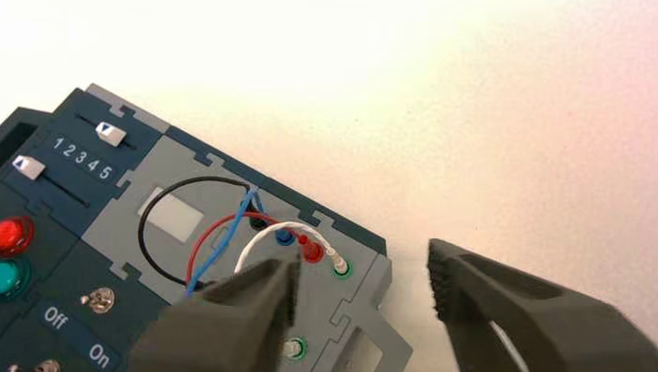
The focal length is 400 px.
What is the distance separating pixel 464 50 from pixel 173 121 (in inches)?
12.91

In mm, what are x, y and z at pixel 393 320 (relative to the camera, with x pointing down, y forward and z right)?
(111, 328, 54)

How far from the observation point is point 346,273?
267 millimetres

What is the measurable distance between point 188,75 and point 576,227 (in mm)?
433

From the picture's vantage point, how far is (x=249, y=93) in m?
0.44

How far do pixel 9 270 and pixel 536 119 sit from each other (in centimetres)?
45.8

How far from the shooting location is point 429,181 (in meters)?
0.37

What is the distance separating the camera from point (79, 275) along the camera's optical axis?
0.29m

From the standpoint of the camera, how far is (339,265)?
0.26 meters

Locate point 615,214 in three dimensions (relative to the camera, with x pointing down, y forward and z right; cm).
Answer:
(2.5, 33.2, 24.7)

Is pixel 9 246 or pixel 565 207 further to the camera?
pixel 565 207

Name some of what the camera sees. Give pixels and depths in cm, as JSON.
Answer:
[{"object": "green sockets", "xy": [341, 268], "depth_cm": 26.1}]

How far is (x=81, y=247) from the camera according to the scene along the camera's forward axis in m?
0.30

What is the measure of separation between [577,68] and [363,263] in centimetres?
31.3

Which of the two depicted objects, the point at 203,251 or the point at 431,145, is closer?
the point at 203,251

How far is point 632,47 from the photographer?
39.3 cm

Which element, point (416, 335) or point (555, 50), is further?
point (555, 50)

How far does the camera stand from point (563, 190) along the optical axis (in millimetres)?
347
